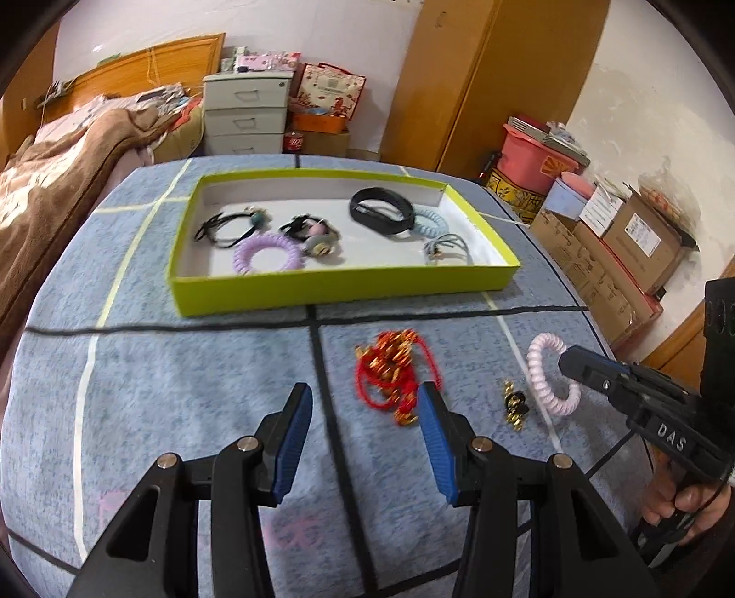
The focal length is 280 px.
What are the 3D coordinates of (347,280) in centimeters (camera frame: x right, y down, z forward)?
(-1.0, -2.3, 17.7)

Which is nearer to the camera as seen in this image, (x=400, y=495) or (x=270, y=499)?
(x=270, y=499)

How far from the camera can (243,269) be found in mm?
184

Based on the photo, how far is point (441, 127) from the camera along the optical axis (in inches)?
35.70

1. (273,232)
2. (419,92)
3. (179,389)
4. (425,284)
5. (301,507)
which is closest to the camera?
(301,507)

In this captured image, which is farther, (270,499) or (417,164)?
(417,164)

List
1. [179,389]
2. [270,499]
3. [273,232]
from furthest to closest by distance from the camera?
1. [273,232]
2. [179,389]
3. [270,499]

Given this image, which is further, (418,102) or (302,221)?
(418,102)

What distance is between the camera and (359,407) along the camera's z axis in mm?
149

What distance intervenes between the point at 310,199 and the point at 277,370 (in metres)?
0.19

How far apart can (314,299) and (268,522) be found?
135 millimetres

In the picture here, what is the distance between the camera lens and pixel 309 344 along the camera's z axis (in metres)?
0.17

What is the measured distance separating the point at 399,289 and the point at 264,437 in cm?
14.6

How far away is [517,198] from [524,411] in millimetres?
1048

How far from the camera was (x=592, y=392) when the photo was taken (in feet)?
0.64

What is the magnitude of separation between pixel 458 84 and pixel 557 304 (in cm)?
98.9

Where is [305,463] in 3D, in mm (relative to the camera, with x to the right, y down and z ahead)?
(-28, 73, 124)

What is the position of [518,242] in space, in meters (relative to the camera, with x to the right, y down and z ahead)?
(0.207, -0.099, 0.328)

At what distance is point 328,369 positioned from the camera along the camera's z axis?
0.16 metres

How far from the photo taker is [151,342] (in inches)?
5.48

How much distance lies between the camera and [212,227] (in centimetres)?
21.4

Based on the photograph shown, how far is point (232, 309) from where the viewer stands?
166mm

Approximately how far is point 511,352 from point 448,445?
15.7cm
